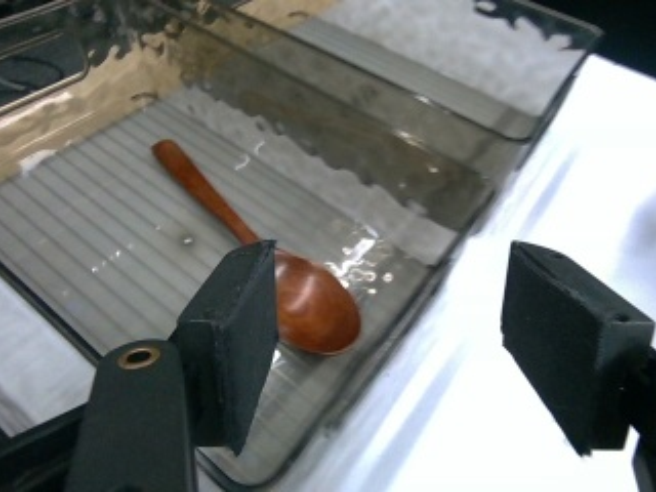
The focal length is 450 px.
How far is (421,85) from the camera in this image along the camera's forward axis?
1.189 feet

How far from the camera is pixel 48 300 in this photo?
0.757ft

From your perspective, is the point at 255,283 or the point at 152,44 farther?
the point at 152,44

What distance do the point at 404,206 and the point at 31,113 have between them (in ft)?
0.758

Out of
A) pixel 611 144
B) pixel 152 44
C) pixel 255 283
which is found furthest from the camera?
pixel 611 144

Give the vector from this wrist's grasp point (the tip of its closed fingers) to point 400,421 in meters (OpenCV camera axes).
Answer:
(0.018, 0.073, 0.089)

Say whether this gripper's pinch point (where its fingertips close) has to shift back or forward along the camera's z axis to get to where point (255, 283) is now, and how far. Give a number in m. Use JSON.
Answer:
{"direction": "back", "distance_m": 0.028}

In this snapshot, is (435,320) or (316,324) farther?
(435,320)

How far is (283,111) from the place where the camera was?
0.827 ft

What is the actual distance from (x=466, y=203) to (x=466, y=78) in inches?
7.97

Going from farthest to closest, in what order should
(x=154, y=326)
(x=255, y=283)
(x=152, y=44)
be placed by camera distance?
(x=152, y=44)
(x=154, y=326)
(x=255, y=283)

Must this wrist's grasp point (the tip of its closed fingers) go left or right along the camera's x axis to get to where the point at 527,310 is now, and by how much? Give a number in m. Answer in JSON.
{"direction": "right", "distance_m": 0.025}

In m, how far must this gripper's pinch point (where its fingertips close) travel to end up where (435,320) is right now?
0.131

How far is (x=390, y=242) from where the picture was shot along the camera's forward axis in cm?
25.8

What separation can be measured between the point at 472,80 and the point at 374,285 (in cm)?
21.8

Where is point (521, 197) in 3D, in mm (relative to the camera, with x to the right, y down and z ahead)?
(130, -32, 290)

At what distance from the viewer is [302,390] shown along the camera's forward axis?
20.8 cm

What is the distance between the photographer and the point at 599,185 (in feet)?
0.987

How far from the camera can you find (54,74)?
27.7cm

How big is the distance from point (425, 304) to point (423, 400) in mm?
48

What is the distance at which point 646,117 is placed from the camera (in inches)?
13.81

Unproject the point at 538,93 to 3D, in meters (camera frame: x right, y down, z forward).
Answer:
(0.159, -0.116, 0.327)

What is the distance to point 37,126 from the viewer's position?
0.924 feet

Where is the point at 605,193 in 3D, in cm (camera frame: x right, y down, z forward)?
(19.2, -3.6, 29.6)

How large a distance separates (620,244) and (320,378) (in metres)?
0.207

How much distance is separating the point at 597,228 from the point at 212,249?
0.240 metres

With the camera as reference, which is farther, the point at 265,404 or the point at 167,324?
the point at 167,324
